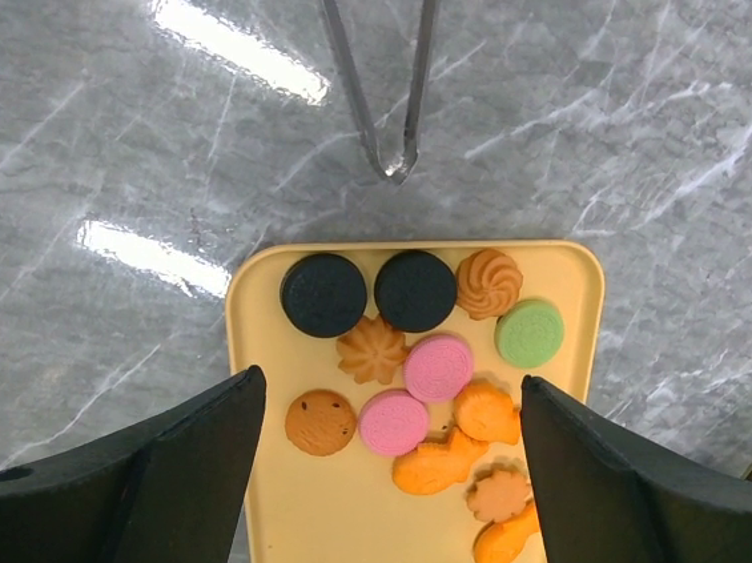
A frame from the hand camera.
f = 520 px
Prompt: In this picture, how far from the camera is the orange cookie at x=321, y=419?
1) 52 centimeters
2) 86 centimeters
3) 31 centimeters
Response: 3) 31 centimeters

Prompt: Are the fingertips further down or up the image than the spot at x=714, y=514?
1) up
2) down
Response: 1) up

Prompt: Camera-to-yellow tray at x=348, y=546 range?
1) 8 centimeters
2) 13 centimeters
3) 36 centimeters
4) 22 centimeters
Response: 3) 36 centimeters

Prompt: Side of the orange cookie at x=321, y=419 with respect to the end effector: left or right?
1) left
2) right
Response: 1) left

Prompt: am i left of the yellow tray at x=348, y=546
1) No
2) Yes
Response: 1) No

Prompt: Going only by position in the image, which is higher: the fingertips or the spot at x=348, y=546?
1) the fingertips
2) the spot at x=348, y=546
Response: 1) the fingertips

